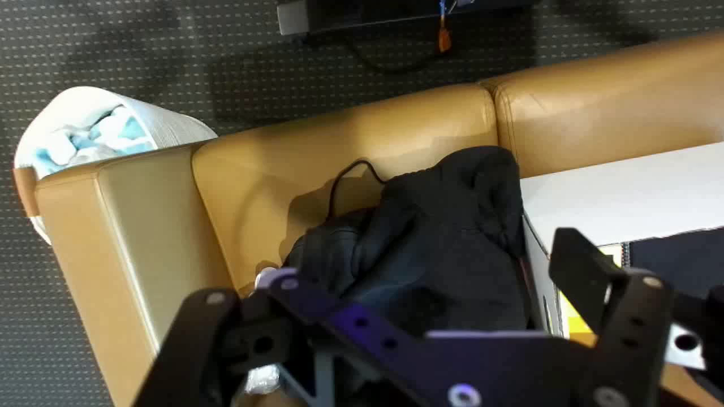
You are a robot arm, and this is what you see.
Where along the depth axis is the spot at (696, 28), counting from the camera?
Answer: 110.7 cm
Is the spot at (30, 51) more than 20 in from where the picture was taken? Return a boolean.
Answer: true
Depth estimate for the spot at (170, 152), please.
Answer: 74.2 cm
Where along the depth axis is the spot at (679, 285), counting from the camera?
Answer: 72.0 cm
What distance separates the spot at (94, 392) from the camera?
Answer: 141.6 cm
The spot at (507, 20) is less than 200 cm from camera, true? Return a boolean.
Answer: true
